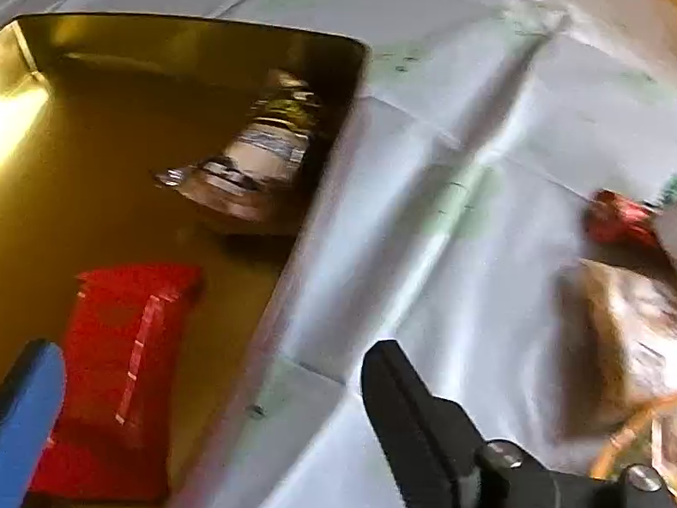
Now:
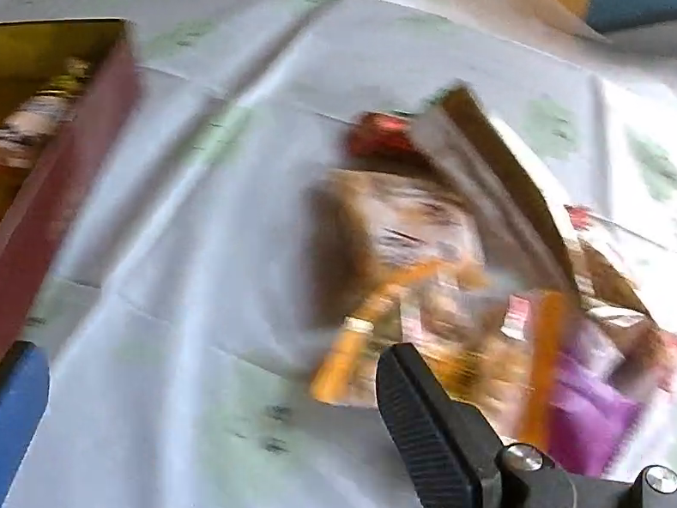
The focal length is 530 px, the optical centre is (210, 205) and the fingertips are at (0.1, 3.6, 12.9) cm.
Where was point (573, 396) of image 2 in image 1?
out of view
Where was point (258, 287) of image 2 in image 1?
[510, 393]
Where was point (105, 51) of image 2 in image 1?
[348, 83]
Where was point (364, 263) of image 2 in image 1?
[618, 380]
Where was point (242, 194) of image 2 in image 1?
[489, 277]
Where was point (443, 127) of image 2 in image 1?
out of view
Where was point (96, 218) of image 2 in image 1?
[323, 285]
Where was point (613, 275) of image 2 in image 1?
out of view
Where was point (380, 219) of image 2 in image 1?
[631, 328]
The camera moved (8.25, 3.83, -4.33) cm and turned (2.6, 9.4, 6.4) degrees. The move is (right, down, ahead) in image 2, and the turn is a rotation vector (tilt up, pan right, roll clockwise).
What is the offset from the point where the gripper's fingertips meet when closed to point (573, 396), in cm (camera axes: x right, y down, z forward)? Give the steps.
In image 1: out of view, so can't triangulate
Depth: about 17.1 cm
Right of the camera: about 15.1 cm
Down from the camera: about 8.0 cm
Offset = (right, down, depth) - fingertips = (15.1, 8.0, 17.1) - (0.1, 3.6, 12.9) = (15.0, 4.4, 4.2) cm
Between the fingers? no
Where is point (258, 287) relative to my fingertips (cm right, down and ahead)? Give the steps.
In image 1: (510, 393)
Lens distortion: too large to triangulate
Depth: about 25.1 cm
Right of the camera = (x - centre x) * depth / focal length = (258 - 210) * 25.1 / 530 = 2.3 cm
Down from the camera = (y - centre y) * depth / focal length = (287 - 205) * 25.1 / 530 = 3.9 cm
Offset = (right, down, depth) - fingertips = (2.3, 3.9, 25.1) - (0.1, 3.6, 12.9) = (2.2, 0.3, 12.2) cm
Between the fingers? no
